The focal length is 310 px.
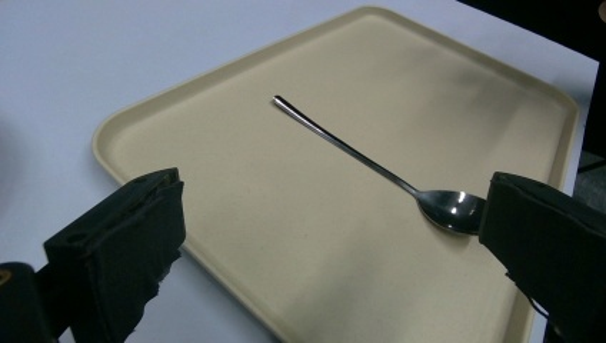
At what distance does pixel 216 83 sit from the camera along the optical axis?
25.7cm

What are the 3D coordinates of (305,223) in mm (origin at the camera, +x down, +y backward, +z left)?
(31, -188, -1)

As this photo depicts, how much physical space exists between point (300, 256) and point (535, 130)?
271 millimetres

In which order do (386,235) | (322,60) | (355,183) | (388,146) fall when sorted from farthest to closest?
(322,60)
(388,146)
(355,183)
(386,235)

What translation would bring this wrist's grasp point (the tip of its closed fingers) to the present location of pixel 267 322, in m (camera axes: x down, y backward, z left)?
(0.061, -0.026, 0.025)

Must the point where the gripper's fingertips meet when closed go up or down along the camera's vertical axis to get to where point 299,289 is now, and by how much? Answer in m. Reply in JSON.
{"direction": "down", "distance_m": 0.054}

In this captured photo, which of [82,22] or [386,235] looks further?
[82,22]

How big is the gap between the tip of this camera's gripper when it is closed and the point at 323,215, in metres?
0.08

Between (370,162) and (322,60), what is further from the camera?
(322,60)

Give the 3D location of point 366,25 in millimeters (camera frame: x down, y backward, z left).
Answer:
(-183, -386, -79)

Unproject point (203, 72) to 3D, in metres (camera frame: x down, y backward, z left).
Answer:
(-0.087, -0.271, 0.087)

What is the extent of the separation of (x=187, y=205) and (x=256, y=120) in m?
0.09

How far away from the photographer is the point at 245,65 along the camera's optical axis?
27.5cm

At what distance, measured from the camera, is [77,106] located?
219mm

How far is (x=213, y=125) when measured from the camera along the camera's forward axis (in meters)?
0.23

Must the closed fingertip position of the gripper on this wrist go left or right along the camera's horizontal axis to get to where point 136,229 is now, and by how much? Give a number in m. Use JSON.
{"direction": "left", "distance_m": 0.044}

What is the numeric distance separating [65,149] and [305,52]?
8.84 inches

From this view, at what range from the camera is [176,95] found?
233mm

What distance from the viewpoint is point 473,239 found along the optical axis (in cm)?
20.0

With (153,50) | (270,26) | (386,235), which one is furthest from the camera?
(270,26)

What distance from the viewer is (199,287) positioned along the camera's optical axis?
0.15m

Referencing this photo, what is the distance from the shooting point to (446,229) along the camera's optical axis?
0.663 ft

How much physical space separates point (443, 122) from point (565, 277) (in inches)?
9.41

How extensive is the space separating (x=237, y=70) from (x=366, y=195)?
156mm

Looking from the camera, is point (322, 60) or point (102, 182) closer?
point (102, 182)

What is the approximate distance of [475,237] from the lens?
201 mm

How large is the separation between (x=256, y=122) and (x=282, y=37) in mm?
143
